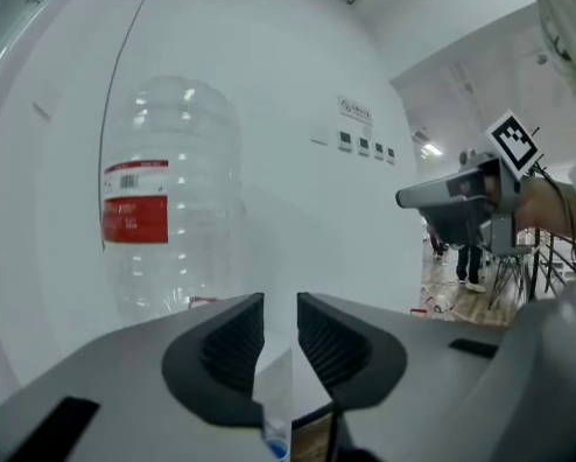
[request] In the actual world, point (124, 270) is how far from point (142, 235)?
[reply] around 59 mm
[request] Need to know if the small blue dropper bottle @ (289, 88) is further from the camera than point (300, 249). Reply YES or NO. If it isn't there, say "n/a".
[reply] n/a
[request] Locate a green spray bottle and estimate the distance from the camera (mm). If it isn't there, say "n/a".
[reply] n/a
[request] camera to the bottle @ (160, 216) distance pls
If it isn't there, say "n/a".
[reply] around 174 mm
